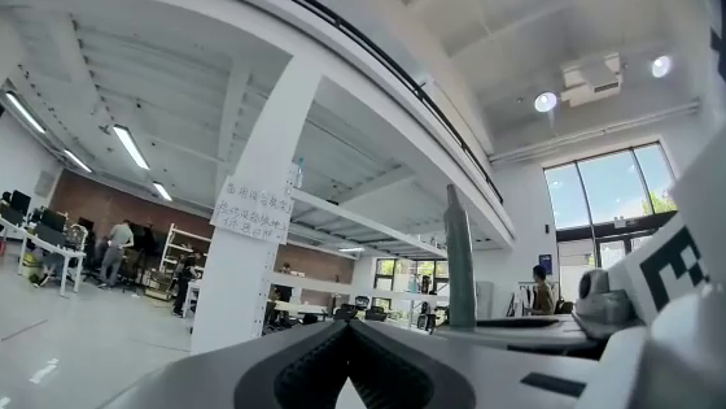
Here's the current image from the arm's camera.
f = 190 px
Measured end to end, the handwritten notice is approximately 28.8 centimetres.
